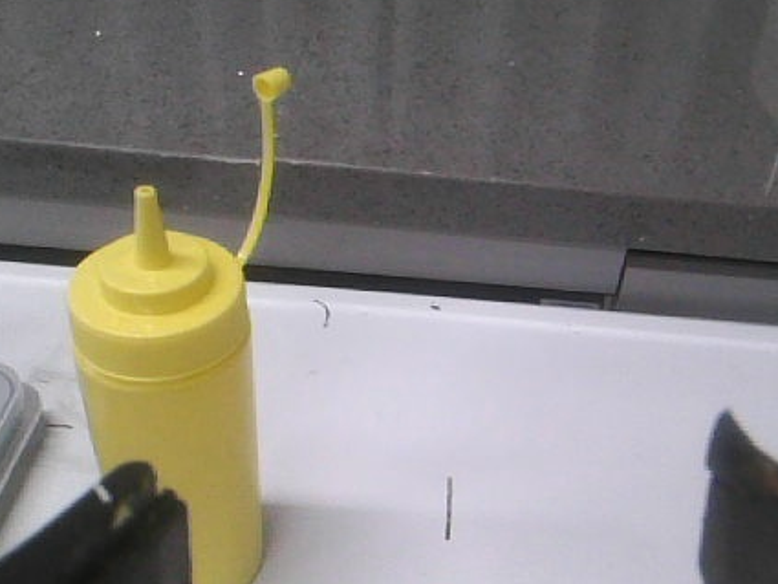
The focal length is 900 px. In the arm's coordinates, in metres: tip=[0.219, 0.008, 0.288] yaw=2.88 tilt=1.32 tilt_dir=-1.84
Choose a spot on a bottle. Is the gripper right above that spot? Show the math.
Bottle: at (160, 317)
Going straight down, the gripper lands: below the image
Offset right in the image ≈ -0.089 m
Offset up in the image ≈ 0.162 m
Image right, in the arm's axes = (cos(yaw), sin(yaw)) = (cos(2.88), sin(2.88)) = (-0.966, 0.259)
Image up, in the arm's axes = (-sin(yaw), cos(yaw)) = (-0.259, -0.966)
Move = offset right × image right + offset up × image up = -0.089 × (-0.966, 0.259) + 0.162 × (-0.259, -0.966) = (0.044, -0.180) m
Goal = tip + move = (0.219, 0.008) + (0.044, -0.180) = (0.263, -0.172) m
Distance to move = √(0.044² + (-0.180)²) = 0.185 m
Lined up (within 0.02 m)? 0.185 ≥ 0.02, so no
